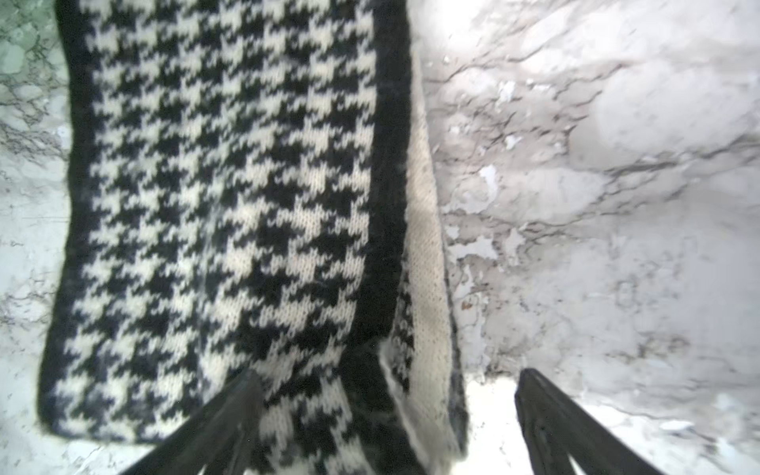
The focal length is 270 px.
hand lateral shift for the houndstooth scarf at (x=254, y=246) - left by 0.060m
the houndstooth scarf at (x=254, y=246) above/below tool axis (wrist cam) - up by 0.029m
forward gap from the fingertips along the approach axis to the houndstooth scarf at (x=254, y=246) - 0.045m
